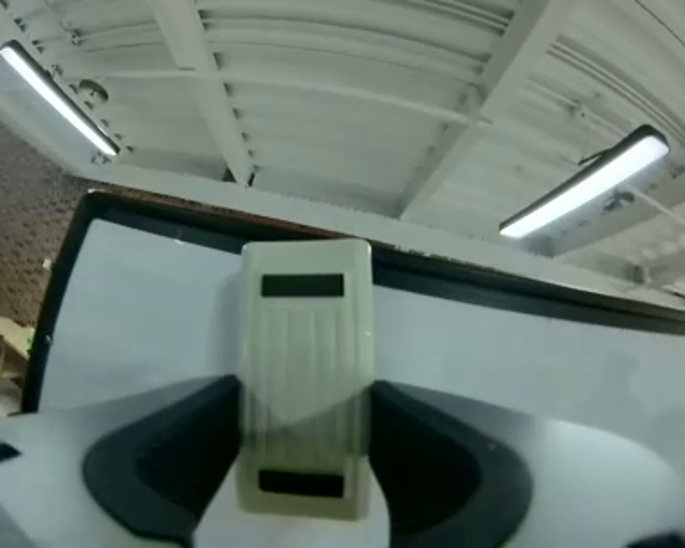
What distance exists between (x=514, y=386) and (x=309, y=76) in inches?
66.87

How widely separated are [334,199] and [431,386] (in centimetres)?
250.9

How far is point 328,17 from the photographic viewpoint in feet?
3.079

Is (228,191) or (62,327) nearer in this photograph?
(62,327)

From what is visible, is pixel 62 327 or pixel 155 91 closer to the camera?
pixel 62 327

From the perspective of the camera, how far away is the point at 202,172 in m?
2.428

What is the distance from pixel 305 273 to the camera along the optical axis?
10.0 cm

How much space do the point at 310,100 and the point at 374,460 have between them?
184.9cm

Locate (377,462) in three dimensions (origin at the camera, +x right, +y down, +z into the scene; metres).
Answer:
(0.014, 0.068, 0.092)

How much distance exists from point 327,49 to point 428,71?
53.8 centimetres

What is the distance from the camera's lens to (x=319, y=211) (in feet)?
8.004

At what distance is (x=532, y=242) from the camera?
2682 millimetres

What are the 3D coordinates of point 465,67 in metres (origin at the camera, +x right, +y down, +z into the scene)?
(0.653, -0.991, 1.092)

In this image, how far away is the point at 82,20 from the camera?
0.771 metres

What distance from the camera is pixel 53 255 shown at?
2010mm

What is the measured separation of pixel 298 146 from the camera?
6.681 ft

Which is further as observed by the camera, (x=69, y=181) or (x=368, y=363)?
(x=69, y=181)
